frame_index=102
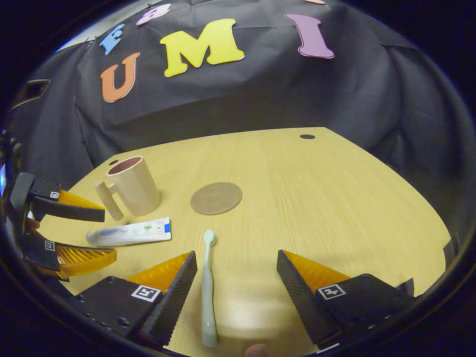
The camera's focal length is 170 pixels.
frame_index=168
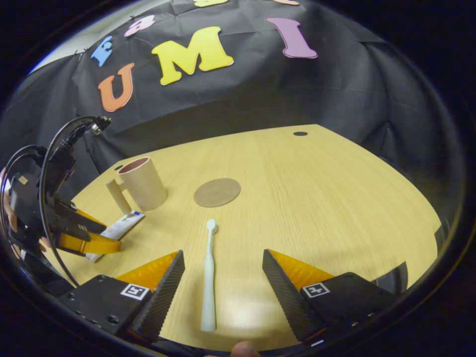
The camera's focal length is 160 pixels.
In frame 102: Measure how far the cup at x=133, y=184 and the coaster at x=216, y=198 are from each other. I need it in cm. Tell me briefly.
14.2cm
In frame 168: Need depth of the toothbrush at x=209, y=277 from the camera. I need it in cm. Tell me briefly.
I'd estimate 13.5cm.
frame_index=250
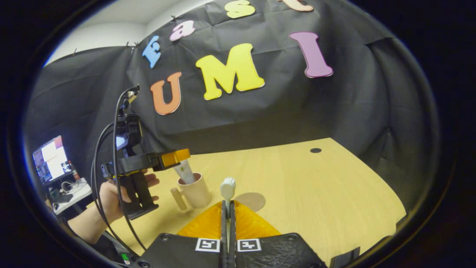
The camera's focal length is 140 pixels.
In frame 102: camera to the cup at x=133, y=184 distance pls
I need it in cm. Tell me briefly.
Roughly 22.2cm from the viewpoint.
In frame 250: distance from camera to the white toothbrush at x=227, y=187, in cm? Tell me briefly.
I'd say 12.5cm.
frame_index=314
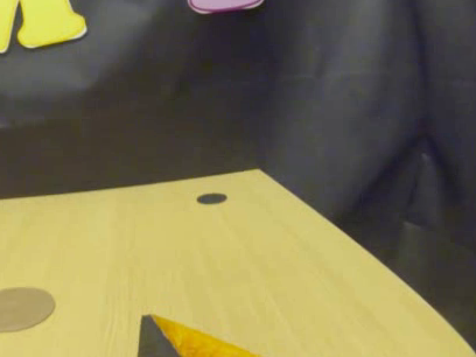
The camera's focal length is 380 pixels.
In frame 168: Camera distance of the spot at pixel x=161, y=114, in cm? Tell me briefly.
Maybe 61.1cm.
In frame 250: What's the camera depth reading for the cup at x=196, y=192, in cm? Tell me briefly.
Close to 30.6cm.
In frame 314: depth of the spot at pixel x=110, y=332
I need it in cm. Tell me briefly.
The camera is 29.7cm from the spot at pixel x=110, y=332.
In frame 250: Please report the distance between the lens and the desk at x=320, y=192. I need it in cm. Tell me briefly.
Somewhere near 28.5cm.
